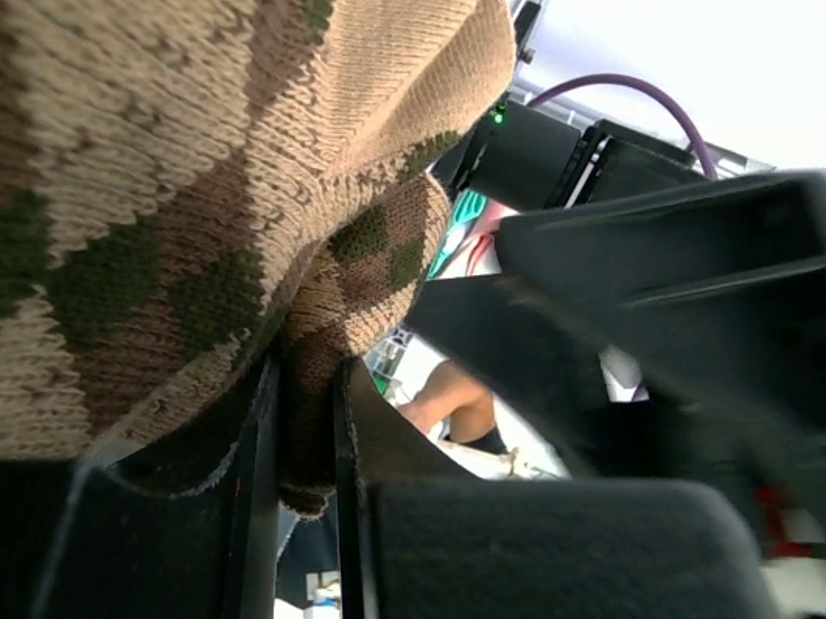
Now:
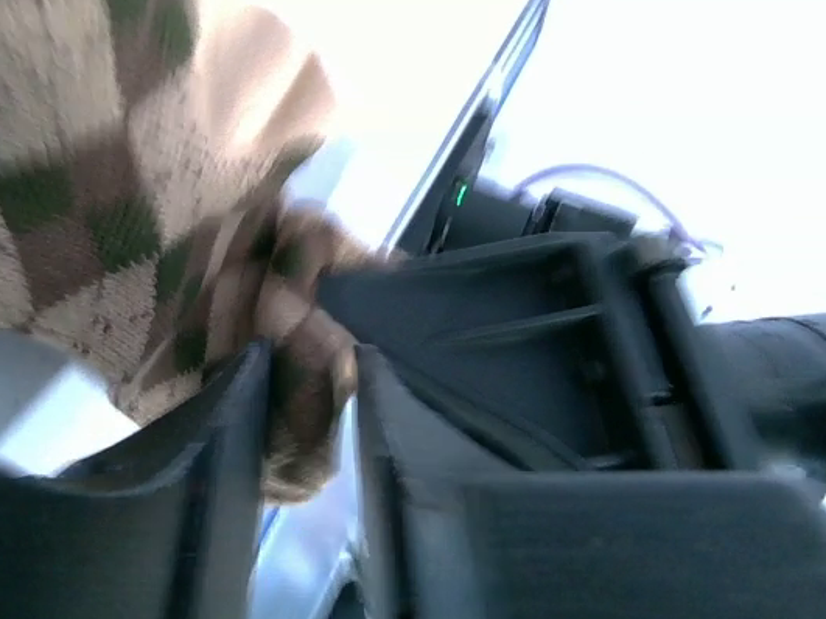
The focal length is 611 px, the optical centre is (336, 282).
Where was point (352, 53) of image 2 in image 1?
hidden
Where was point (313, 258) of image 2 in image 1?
moved
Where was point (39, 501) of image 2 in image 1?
on the gripper
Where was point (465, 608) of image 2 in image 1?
on the gripper
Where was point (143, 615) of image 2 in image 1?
on the gripper
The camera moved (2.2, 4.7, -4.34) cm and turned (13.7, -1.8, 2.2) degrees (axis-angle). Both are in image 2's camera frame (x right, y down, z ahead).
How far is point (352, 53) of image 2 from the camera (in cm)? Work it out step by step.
Same point in image 1: hidden, so can't triangulate
Depth by eye ≈ 21.8 cm
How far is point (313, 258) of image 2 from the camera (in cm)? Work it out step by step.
Same point in image 1: it moved, so can't triangulate
Depth by eye ≈ 17.3 cm
